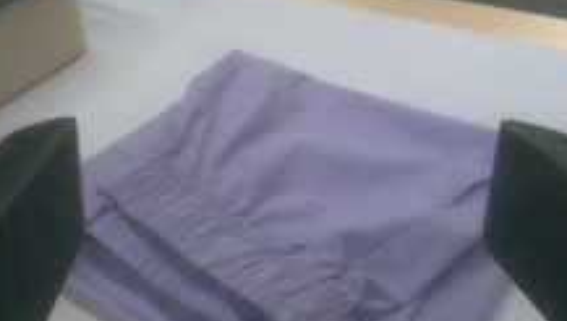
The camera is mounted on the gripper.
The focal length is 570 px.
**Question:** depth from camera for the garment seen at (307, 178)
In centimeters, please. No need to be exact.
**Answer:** It's about 32 cm away.

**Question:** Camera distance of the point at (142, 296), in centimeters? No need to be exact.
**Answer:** Close to 27 cm.

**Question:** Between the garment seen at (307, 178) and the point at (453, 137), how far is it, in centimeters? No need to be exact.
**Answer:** Approximately 9 cm.

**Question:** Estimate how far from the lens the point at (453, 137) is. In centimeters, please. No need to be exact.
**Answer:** Its depth is about 35 cm.

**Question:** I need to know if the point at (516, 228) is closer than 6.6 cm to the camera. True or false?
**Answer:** false

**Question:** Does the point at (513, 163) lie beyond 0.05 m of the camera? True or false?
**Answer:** true

